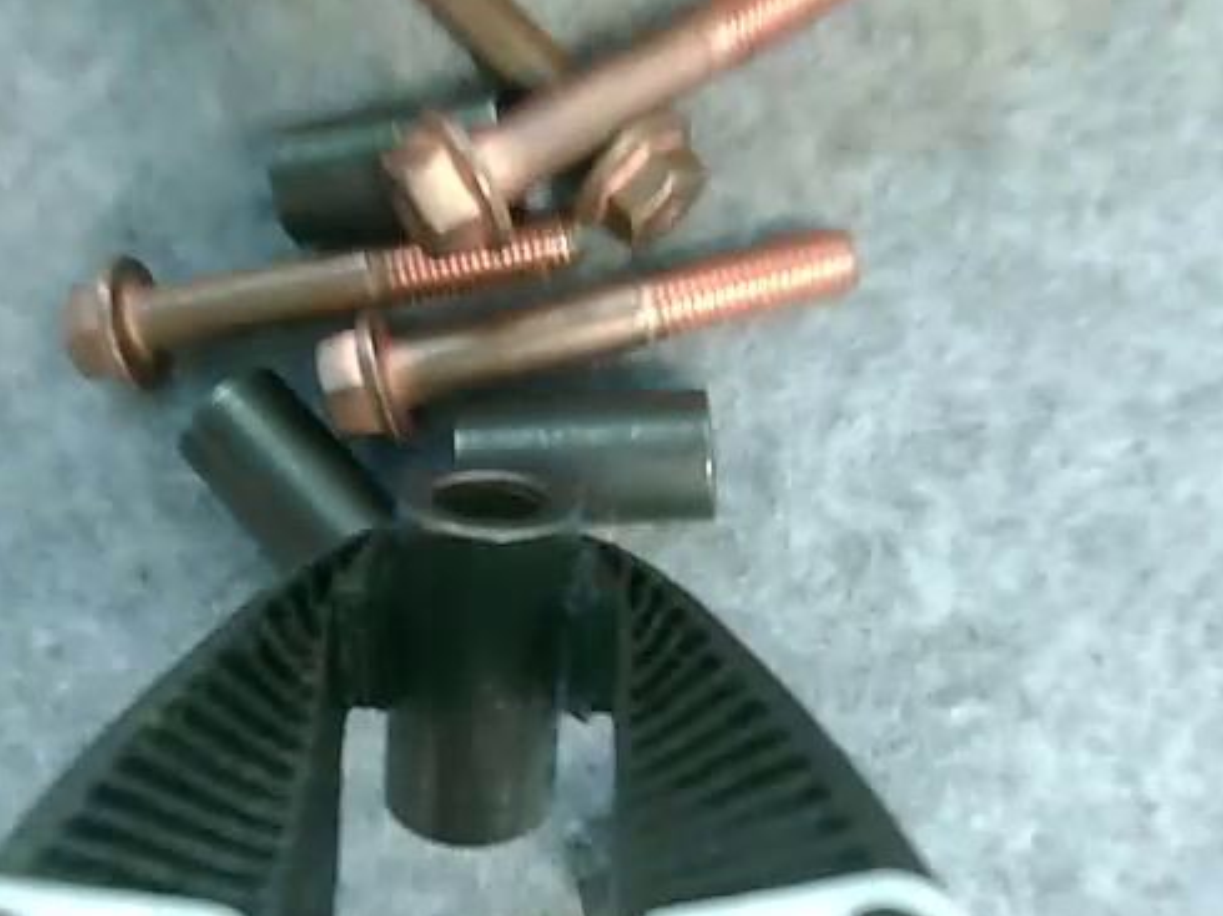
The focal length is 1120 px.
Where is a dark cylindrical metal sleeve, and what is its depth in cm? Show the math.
Position in the image: (280, 472)
Edges: (233, 513), (327, 432)
Apparent span = sqrt((327 - 233)^2 + (513 - 432)^2) = 124 px
Real span ≈ 1.7 cm
Depth = focal length * real span / apparent span = 1120 * 1.7 / 124 = 15.4 cm
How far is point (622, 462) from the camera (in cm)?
14.4
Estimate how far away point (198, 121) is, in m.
0.177
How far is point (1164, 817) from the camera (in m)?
0.144
